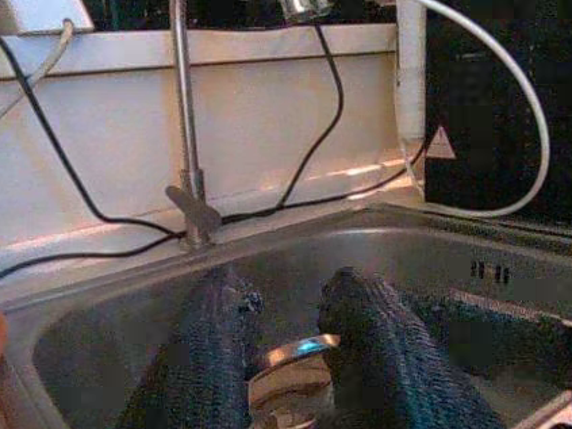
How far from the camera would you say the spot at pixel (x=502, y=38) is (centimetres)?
62.4 cm
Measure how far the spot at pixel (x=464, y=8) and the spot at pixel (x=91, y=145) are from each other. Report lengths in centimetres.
44.2 cm
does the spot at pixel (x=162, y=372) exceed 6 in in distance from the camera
No
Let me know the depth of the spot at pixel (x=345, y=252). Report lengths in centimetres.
67.8 cm
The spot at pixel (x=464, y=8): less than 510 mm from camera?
No
